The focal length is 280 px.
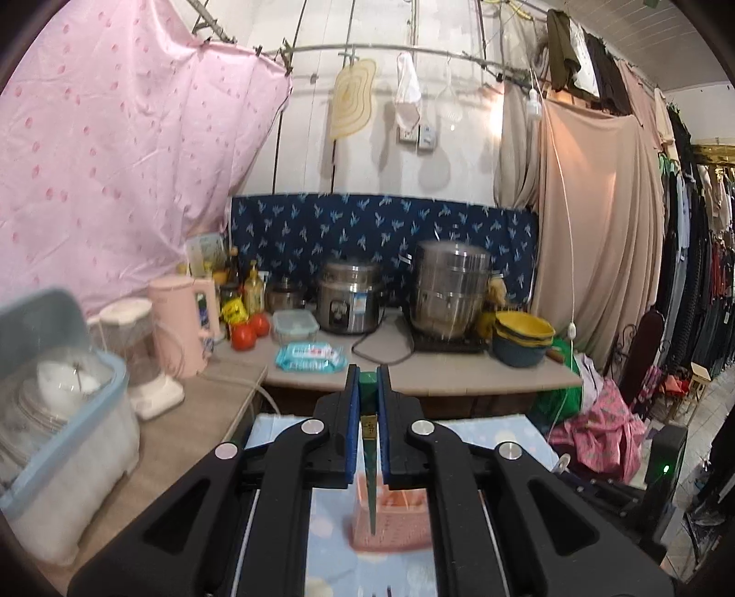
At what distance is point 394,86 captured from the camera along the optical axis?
1.104m

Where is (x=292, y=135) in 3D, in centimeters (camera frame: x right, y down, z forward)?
(-36.3, -78.5, 116.7)

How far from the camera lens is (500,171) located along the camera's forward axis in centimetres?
120.4

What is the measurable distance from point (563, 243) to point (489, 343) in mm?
597

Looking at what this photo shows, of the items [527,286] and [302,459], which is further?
[527,286]

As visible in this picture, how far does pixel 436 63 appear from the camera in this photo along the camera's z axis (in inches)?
41.57

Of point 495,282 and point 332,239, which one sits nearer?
point 495,282

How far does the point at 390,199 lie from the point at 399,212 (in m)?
0.068

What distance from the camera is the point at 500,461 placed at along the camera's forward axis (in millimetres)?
57

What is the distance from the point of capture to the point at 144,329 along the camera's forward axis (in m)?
0.460

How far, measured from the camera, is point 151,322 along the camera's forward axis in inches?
19.29

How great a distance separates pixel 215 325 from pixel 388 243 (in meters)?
0.809

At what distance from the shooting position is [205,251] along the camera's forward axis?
1.005m

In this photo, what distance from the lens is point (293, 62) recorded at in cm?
102.8

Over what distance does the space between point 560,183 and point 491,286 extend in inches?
24.32

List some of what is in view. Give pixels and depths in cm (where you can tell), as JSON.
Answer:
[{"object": "blue spotted tablecloth", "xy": [505, 436], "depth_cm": 57.7}, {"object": "green chopstick", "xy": [370, 469]}, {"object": "pink perforated basket", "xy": [390, 519], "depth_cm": 26.9}]

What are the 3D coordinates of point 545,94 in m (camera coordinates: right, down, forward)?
(0.881, -1.011, 0.914)

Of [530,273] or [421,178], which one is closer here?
[530,273]
